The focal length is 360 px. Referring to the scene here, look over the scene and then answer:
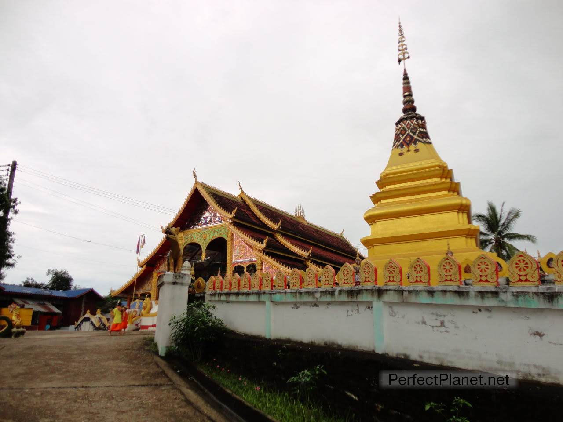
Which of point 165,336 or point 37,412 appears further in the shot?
point 165,336

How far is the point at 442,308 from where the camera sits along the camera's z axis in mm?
3703

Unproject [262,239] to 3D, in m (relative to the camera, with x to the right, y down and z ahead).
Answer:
(-0.71, 1.07, 13.49)

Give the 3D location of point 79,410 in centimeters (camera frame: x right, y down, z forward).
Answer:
(-229, 226, 413)

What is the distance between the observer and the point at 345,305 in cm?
454

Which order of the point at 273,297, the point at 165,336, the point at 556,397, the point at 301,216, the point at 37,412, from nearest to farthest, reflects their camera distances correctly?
the point at 556,397 < the point at 37,412 < the point at 273,297 < the point at 165,336 < the point at 301,216

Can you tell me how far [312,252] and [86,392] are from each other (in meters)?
10.7

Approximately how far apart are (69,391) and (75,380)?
1.90 feet

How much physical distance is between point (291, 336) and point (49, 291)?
1056 inches

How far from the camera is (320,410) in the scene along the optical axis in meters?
3.89

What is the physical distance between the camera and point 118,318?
12570 millimetres

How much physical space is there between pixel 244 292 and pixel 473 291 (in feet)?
12.6

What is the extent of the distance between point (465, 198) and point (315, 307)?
3.14 m

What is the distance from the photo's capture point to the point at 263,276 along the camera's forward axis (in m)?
6.01

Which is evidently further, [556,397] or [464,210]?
[464,210]

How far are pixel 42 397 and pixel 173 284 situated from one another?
10.1 ft

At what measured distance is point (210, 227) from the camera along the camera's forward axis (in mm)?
14055

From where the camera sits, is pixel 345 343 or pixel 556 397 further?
pixel 345 343

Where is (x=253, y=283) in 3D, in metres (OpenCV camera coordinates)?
(-0.48, 1.23, 6.21)

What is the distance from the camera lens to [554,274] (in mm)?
3082

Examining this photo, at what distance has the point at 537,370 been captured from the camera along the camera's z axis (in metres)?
3.07

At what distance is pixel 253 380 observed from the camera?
508cm

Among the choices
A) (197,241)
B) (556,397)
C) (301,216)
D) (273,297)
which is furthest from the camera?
(301,216)
